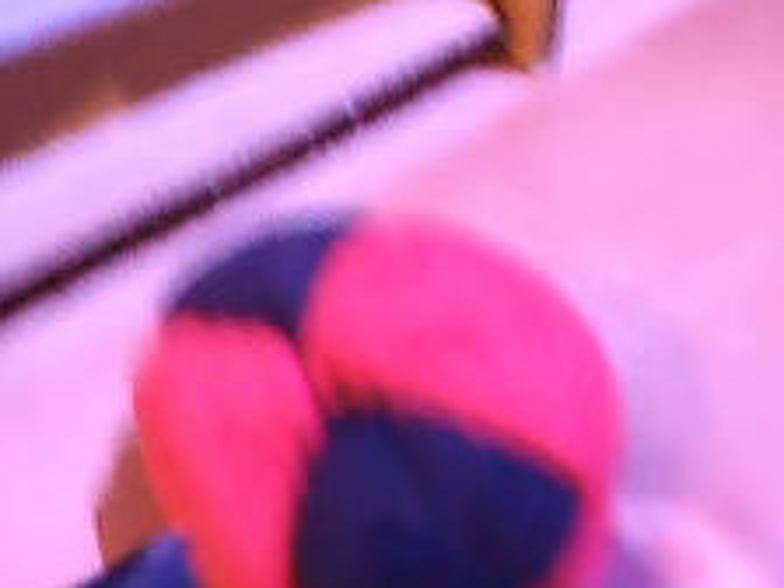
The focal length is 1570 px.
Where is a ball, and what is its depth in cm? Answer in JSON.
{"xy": [379, 432], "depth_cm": 17.8}
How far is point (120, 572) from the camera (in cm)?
12.0
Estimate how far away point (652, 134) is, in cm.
26.3
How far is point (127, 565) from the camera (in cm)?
12.2
